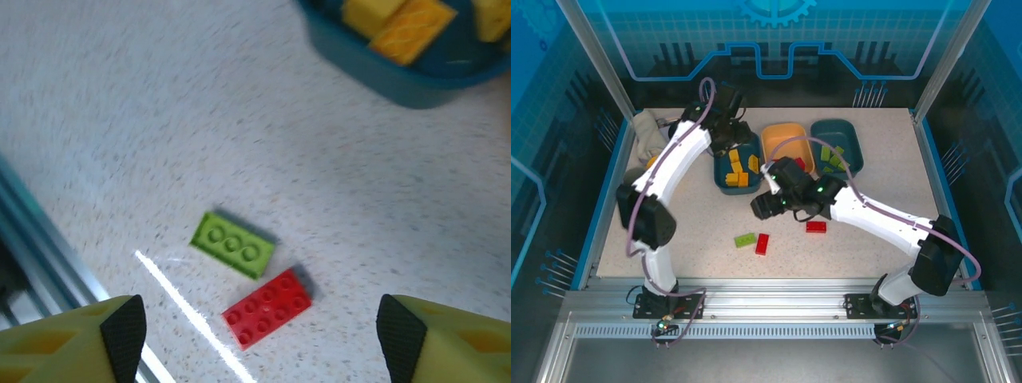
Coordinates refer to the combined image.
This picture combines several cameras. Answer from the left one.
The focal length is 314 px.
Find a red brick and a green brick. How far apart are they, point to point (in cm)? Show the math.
Red brick: pixel (267, 308), depth ≈ 23.1 cm
Green brick: pixel (233, 245), depth ≈ 25.4 cm
Difference in the image plane ≈ 5.1 cm
Depth difference = 25.4 − 23.1 = 2.3 cm
Straight-line distance = √(difference in the image plane² + depth difference²) = √(5.1² + 2.3²) = 5.6 cm
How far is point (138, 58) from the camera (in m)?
0.308
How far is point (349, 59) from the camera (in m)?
0.231
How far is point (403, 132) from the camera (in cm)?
25.3
